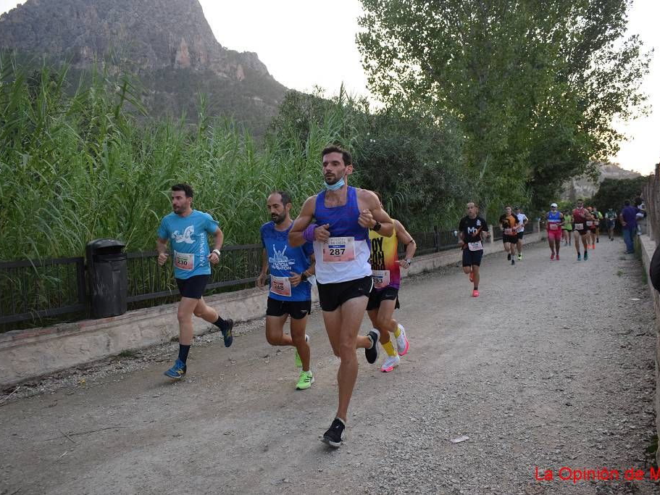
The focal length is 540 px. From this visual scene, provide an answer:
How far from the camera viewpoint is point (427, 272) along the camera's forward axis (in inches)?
648

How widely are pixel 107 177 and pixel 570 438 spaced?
603 centimetres

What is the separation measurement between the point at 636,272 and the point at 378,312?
10566 mm

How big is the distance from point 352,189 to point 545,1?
25.4 meters

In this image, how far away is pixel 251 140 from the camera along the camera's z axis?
33.6 ft

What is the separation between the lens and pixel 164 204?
7.75m

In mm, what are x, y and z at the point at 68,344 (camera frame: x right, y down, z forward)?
(-2877, 1069, 6053)

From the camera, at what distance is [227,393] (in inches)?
207

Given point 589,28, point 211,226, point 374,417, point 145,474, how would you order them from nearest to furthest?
point 145,474
point 374,417
point 211,226
point 589,28

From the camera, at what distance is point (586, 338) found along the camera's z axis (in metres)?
6.70

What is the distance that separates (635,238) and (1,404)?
21.8 metres

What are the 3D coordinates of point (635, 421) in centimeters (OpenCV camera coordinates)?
(222, 126, 391)

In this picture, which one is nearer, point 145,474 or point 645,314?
point 145,474

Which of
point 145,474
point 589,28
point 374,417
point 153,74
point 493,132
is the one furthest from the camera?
point 589,28

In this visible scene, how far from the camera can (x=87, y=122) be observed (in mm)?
7294

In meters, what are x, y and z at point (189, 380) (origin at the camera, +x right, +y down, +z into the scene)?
(-1.50, 1.41, 5.84)

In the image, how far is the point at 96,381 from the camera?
5921 millimetres

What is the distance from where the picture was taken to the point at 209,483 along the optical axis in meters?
3.38

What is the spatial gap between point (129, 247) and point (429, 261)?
36.3ft

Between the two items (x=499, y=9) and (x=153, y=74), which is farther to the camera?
(x=499, y=9)

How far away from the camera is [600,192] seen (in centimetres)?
4467

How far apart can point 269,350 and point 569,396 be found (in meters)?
3.74

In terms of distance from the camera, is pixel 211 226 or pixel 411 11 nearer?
pixel 211 226
